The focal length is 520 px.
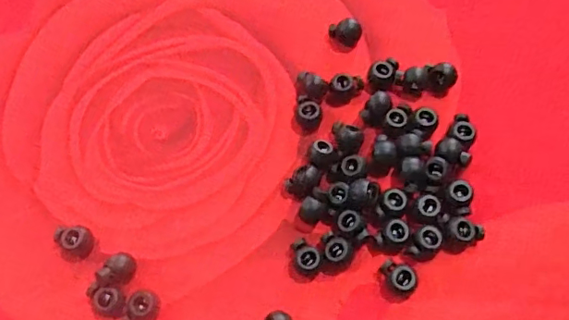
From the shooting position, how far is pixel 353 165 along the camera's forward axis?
0.910ft

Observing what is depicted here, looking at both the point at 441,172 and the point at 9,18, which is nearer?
the point at 441,172

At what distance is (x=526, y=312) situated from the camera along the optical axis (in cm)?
25.9

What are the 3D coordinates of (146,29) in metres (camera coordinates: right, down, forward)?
(-0.086, -0.081, 0.323)

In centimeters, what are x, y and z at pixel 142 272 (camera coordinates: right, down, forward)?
(-7.4, 5.8, 27.0)

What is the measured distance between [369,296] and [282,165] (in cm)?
8.5

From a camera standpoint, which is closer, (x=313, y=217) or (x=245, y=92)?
(x=313, y=217)

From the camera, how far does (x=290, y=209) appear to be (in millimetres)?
284

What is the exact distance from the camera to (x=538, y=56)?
1.022ft

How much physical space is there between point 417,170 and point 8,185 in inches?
8.72

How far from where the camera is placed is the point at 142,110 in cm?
30.4

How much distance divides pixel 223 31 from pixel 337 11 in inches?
2.85

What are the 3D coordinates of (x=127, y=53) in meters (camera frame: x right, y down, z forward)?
(-0.096, -0.065, 0.317)

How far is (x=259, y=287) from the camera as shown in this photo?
10.60 inches

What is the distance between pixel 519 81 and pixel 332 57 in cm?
11.1

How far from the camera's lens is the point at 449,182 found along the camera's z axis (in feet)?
0.891

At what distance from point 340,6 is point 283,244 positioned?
154 millimetres

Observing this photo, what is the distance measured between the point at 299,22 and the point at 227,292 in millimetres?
168

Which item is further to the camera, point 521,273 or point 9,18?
point 9,18

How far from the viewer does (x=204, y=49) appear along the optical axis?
320 millimetres

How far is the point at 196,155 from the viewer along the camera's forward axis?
29.5 cm
